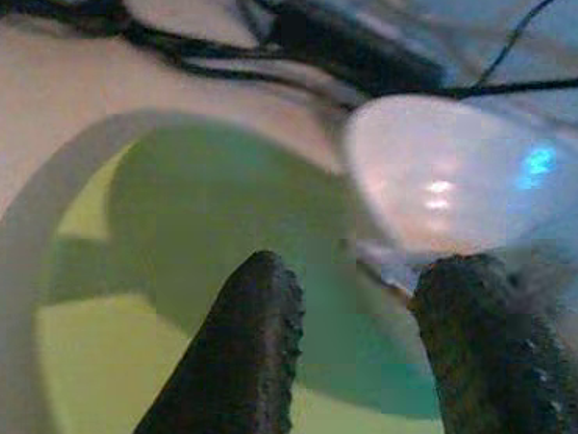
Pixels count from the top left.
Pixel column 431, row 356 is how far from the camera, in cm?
9.3 cm.
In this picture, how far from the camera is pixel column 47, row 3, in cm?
33.6 cm.
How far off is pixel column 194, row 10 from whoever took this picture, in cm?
44.5 cm.
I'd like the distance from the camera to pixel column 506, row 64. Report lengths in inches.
17.9 in.
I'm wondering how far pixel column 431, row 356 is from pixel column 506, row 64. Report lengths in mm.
409 mm.
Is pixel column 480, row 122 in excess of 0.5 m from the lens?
No.
